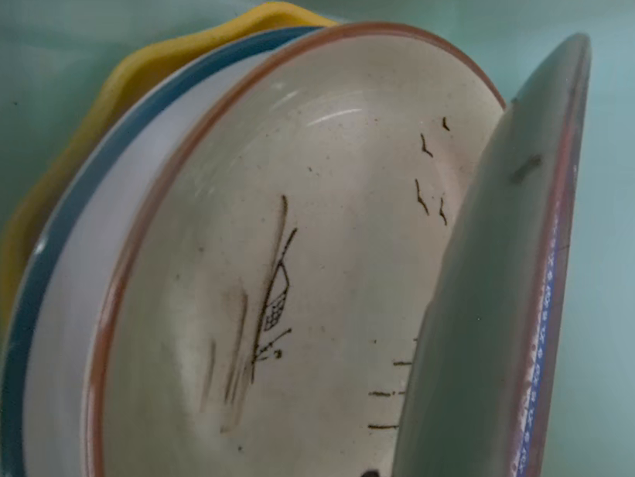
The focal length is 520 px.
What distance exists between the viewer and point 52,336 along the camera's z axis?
0.12 meters

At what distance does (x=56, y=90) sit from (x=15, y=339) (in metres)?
0.08

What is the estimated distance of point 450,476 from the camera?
69 millimetres

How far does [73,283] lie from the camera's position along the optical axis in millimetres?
123

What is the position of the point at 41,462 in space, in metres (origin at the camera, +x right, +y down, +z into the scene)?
(-0.055, 0.042, 0.122)

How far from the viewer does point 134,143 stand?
0.13 meters

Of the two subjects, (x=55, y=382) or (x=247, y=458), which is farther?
(x=247, y=458)

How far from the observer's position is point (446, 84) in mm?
167

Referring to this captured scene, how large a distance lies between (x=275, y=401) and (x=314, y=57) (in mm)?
96

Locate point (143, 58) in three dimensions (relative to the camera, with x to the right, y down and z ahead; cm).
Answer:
(-4.7, -4.8, 15.4)

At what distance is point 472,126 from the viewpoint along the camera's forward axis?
0.18 meters

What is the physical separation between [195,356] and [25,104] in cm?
8.3

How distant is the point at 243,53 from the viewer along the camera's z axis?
14.2 cm

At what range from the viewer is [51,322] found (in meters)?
0.12

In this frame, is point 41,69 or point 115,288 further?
point 41,69

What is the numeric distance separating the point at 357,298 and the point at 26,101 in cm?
11.2

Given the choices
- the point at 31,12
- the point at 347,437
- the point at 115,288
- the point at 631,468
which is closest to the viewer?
the point at 115,288

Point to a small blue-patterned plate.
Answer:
(478,346)
